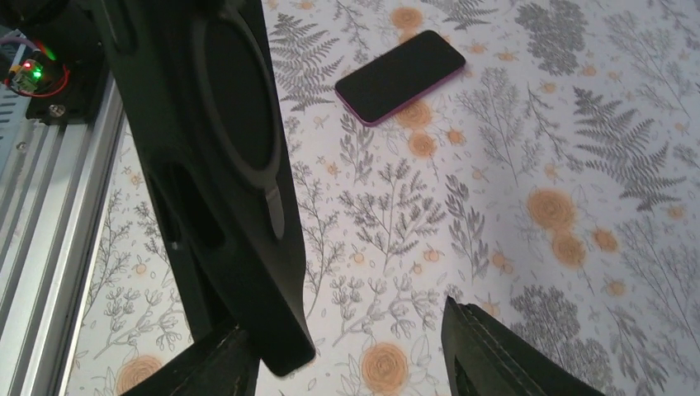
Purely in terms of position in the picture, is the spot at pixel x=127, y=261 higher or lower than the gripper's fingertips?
The spot at pixel x=127, y=261 is higher in the picture.

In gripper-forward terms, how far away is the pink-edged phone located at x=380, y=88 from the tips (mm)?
Something like 341 millimeters.

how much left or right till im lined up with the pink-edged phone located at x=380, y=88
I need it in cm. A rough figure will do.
Probably 2 centimeters to the right.

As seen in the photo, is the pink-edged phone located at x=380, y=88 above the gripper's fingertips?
Yes.

